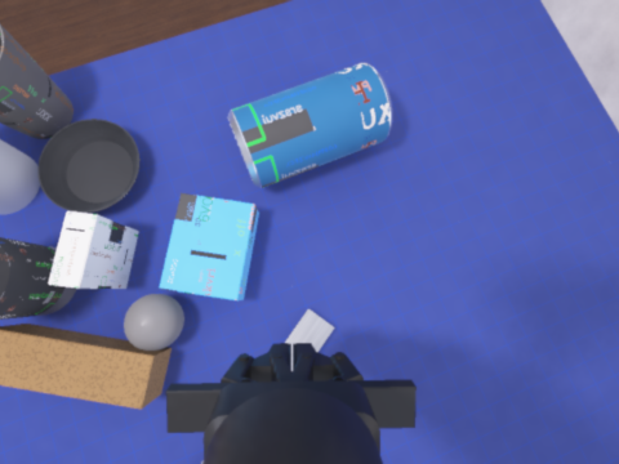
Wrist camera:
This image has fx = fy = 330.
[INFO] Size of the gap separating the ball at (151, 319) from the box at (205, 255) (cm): 0.4 centimeters
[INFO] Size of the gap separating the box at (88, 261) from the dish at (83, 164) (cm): 1.2 centimeters
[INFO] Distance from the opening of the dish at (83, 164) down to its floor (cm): 1.6 centimeters
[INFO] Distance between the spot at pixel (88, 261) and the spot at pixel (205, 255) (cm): 7.7 centimeters
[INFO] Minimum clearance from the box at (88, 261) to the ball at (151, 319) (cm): 2.2 centimeters
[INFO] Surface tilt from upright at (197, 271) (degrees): 90°
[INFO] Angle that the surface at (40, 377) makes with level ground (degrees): 0°
